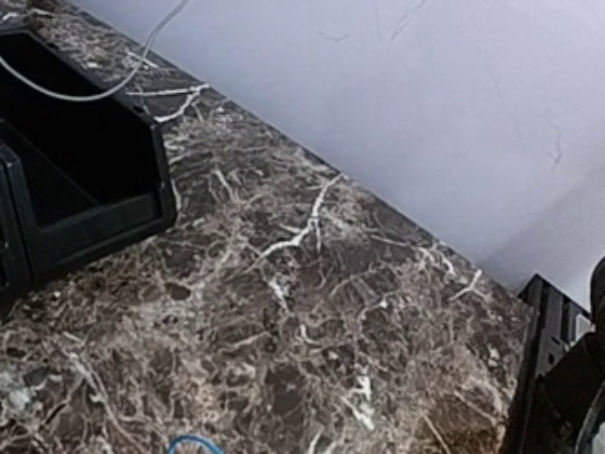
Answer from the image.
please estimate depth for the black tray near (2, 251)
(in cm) 27.4
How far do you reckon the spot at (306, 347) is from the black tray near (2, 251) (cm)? 20.2
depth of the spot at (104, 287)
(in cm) 35.5
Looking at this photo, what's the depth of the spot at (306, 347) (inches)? 15.7
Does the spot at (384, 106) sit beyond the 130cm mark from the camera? no
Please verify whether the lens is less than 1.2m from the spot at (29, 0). yes
